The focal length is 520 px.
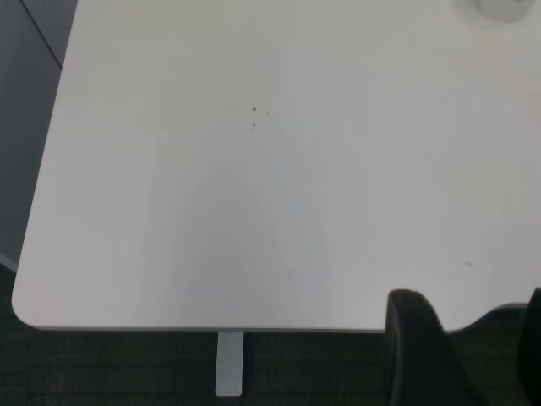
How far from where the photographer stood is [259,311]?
0.466 meters

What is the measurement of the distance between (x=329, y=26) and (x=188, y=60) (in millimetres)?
165

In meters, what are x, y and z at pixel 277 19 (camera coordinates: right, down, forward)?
(0.002, -0.219, 0.602)

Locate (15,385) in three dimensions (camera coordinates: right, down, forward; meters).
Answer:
(-0.651, 0.441, 1.306)

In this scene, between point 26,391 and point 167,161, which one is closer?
point 167,161

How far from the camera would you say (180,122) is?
54.9cm

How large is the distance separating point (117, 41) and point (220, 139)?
179mm

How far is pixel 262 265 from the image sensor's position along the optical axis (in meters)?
0.484

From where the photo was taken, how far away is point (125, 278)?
0.481 m

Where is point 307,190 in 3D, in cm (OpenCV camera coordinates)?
(3.1, -1.8, 51.4)

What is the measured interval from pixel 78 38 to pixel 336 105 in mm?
305

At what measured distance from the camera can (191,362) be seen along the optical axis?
1321 millimetres

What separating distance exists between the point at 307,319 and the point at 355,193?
0.442 ft

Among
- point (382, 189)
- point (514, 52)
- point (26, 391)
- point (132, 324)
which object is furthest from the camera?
point (26, 391)

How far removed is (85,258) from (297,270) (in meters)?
0.199

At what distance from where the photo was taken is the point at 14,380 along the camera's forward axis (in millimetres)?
1311

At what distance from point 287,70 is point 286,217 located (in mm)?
177

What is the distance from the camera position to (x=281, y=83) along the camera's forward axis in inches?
22.32

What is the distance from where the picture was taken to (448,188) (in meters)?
0.513

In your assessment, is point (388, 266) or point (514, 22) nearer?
point (388, 266)

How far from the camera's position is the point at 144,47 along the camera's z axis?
59.0 cm

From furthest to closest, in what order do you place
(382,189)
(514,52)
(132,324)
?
1. (514,52)
2. (382,189)
3. (132,324)

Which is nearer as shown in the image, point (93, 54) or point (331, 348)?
point (93, 54)
